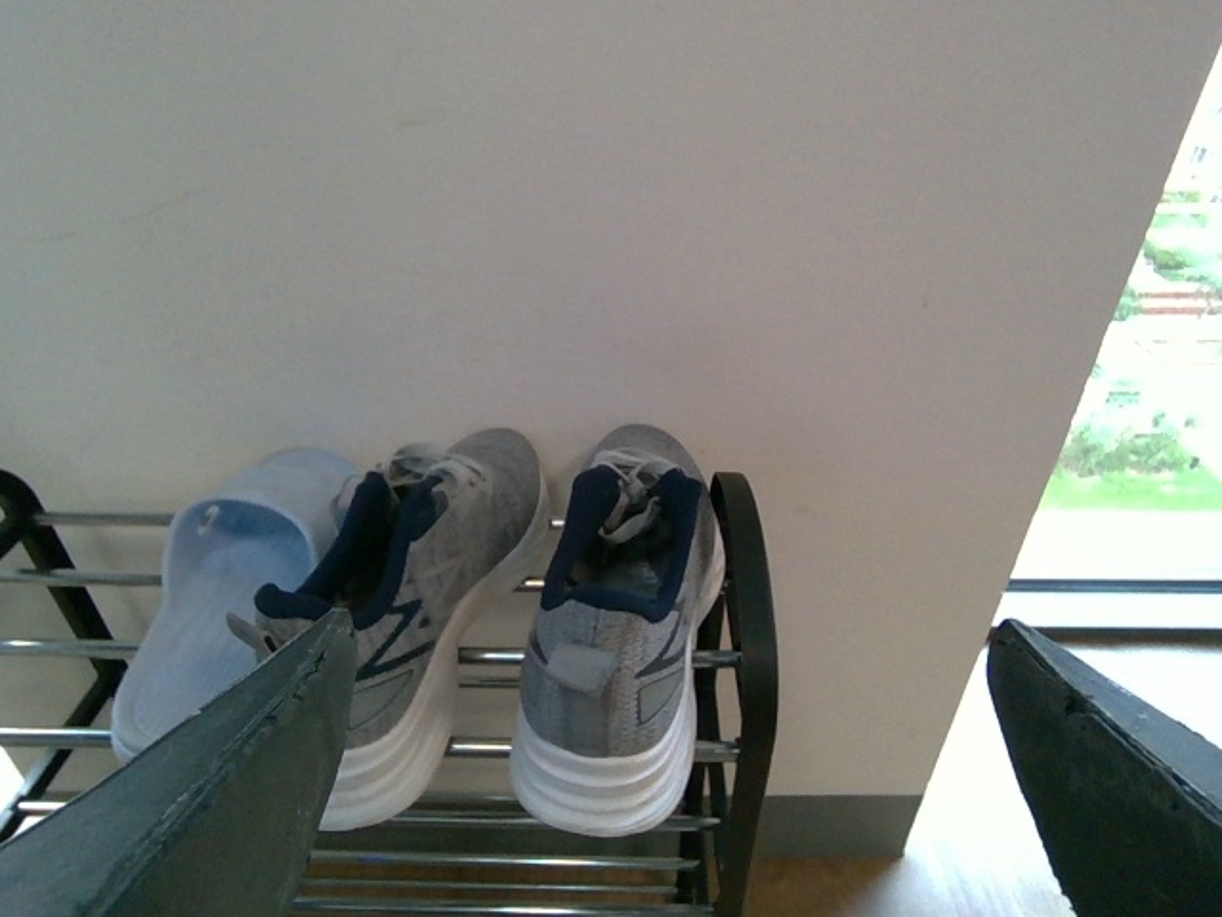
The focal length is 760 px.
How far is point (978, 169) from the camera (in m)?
0.42
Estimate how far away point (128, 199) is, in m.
0.45
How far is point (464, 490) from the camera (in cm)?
40.8
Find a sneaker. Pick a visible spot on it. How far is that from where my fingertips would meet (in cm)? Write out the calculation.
Where the fingertips would meet: at (671, 638), depth ≈ 10.0 cm
Sneaker: at (604, 740), depth ≈ 32.1 cm
Forward = object depth - fingertip depth = 32.1 - 10.0 = 22.1 cm
Right of the fingertips ≈ -1.1 cm
Down from the fingertips ≈ 9.3 cm
Straight-line distance = sqrt(forward^2 + right^2 + down^2) = sqrt(22.1^2 + (-1.1)^2 + 9.3^2) = 24.0 cm
